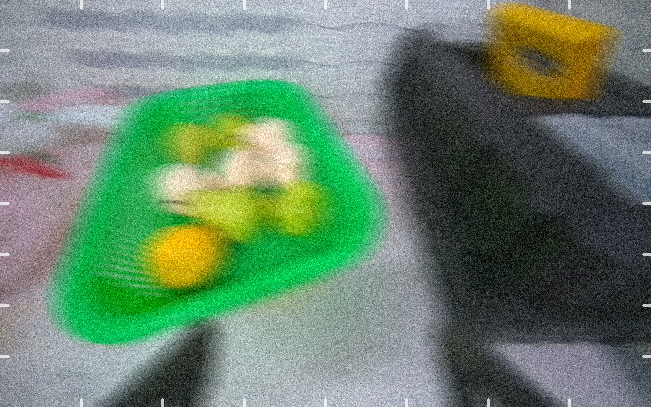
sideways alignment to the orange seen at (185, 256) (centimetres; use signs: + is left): 14
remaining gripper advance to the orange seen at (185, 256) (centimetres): 11
